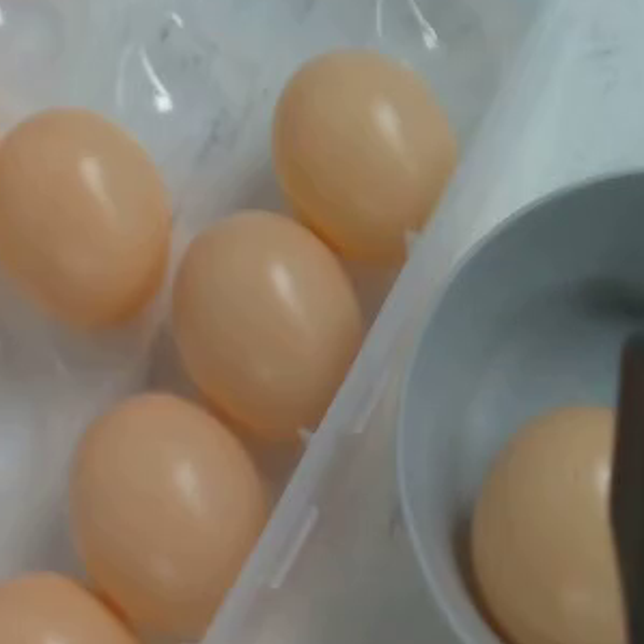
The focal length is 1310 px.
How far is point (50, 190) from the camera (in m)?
0.306
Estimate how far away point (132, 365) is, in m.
0.335
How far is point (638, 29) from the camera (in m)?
0.354
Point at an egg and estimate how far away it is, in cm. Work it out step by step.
Position in the image: (169, 500)
Edges: (105, 596), (212, 418)
Span in the image = sqrt((212 - 105)**2 + (596 - 418)**2) = 208 px
True span ~ 4.4 cm
Depth = focal length * true span / span in the image = 1310 * 4.4 / 208 = 27.7 cm
